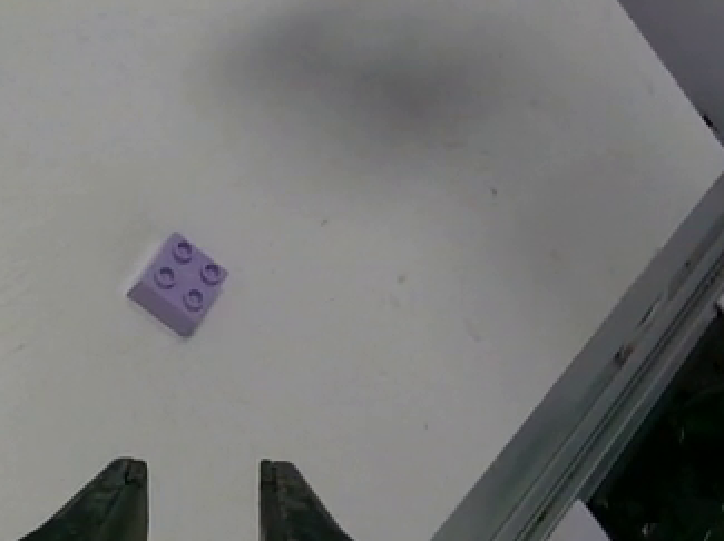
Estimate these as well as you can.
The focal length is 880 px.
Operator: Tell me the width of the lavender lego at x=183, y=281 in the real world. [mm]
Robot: 31 mm
